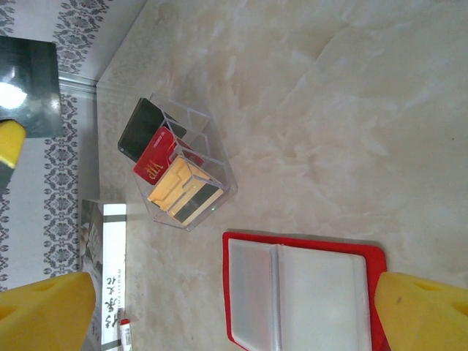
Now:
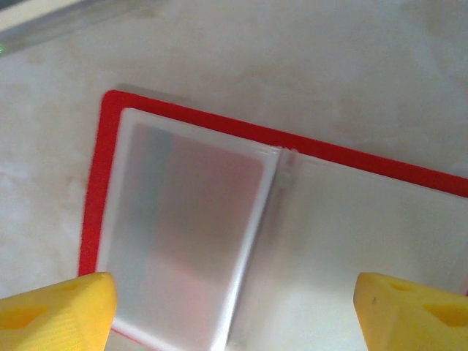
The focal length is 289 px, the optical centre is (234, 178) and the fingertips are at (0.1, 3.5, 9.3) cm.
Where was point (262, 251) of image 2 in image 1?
[281, 295]
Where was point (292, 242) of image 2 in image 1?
[290, 289]
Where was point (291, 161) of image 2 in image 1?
[281, 249]
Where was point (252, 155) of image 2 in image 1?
[266, 249]
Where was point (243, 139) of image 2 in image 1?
[264, 243]
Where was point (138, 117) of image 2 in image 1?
[232, 241]
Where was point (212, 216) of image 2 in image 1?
[260, 281]
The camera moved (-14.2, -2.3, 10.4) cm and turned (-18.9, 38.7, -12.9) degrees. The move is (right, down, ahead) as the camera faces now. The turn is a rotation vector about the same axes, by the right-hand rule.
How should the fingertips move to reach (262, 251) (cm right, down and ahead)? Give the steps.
Same point in image 1: (281, 295)
Lens distortion: small
Without the rotation = (281, 295) rotated by (18.9, -38.7, 12.9) degrees = (55, 184)
Shift in x = 55 - 262 = -207 px
Pixels from centre = 55 - 234 = -179 px
Depth = (focal length × move right - pixels from centre × move ahead) / shift = (289 × (-14.2) - (-179) × 10.4) / (-207) = (-4103.8 - (-1861.6)) / (-207) = -2242.2 / (-207) = 10.8 cm
Right of the camera = (x - centre x) × depth / focal length = (262 - 234) × 10.8 / 289 = 1.0 cm
Down from the camera = (y - centre y) × depth / focal length = (251 - 178) × 10.8 / 289 = 2.7 cm
From the fingertips = (right, down, depth) - fingertips = (1.0, 2.7, 10.8) - (0.1, 3.5, 9.3) = (0.9, -0.8, 1.5) cm
Between the fingers? no
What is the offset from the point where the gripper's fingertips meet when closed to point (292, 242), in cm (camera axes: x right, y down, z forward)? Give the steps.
Same point in image 1: (290, 289)
Lens distortion: small
Without the rotation = (290, 289) rotated by (18.9, -38.7, 12.9) degrees = (67, 179)
Shift in x = 67 - 292 = -225 px
Pixels from centre = 67 - 234 = -167 px
Depth = (focal length × move right - pixels from centre × move ahead) / shift = (289 × (-14.2) - (-167) × 10.4) / (-225) = (-4103.8 - (-1736.8)) / (-225) = -2367 / (-225) = 10.5 cm
Right of the camera = (x - centre x) × depth / focal length = (292 - 234) × 10.5 / 289 = 2.1 cm
Down from the camera = (y - centre y) × depth / focal length = (242 - 178) × 10.5 / 289 = 2.3 cm
From the fingertips = (right, down, depth) - fingertips = (2.1, 2.3, 10.5) - (0.1, 3.5, 9.3) = (2.0, -1.2, 1.2) cm
Between the fingers? no
